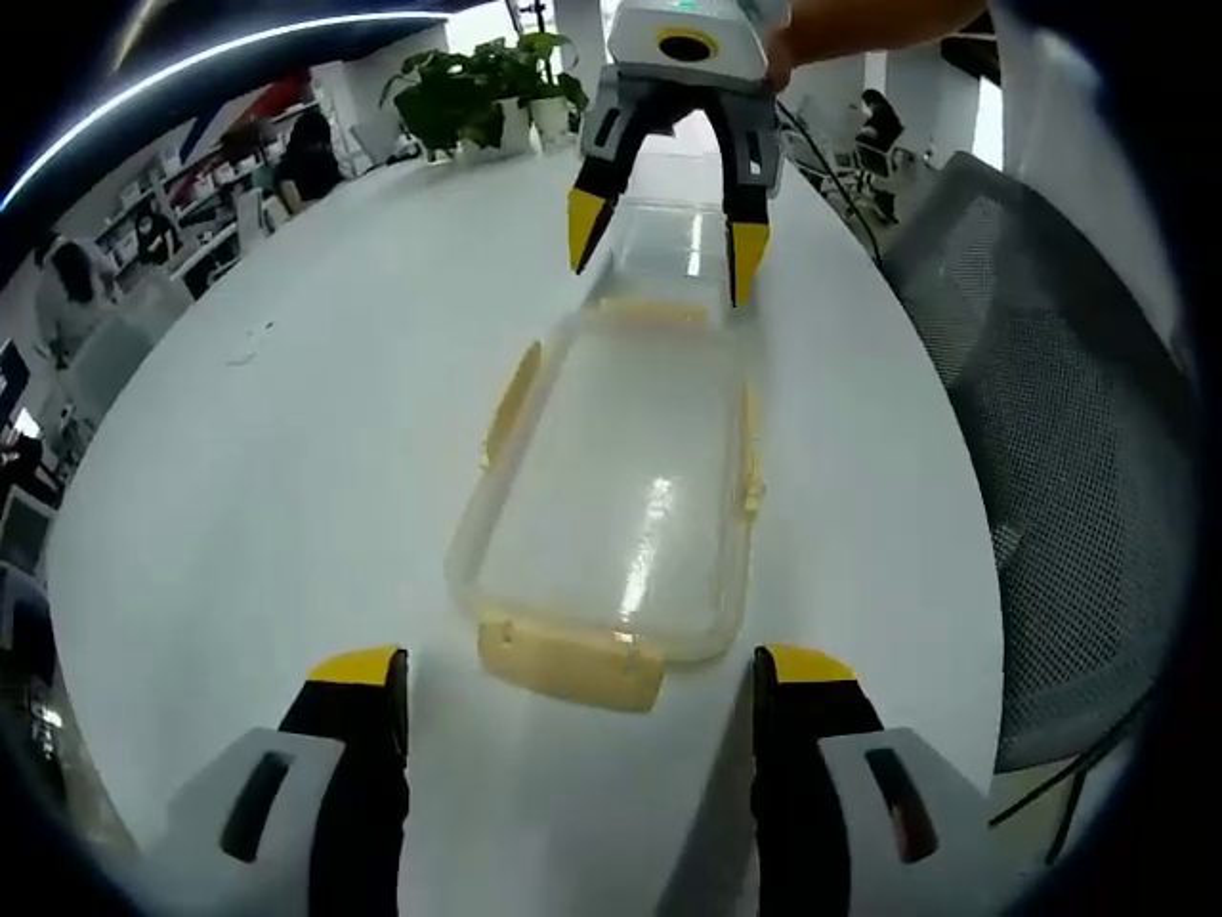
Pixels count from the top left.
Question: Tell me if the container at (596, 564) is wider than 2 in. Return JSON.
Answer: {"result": true}

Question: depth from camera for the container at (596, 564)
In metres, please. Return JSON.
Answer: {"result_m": 0.147}

